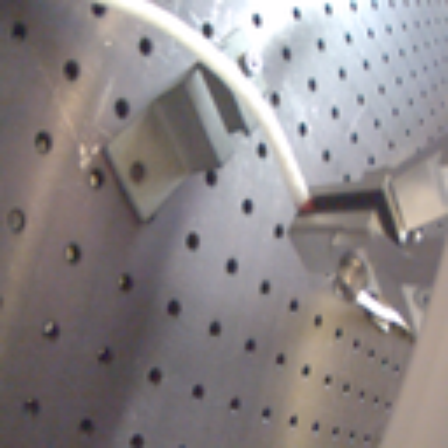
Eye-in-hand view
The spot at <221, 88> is 2.1 centimetres above the table.
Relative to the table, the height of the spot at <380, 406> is 0.0 centimetres.
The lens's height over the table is 14.6 centimetres.
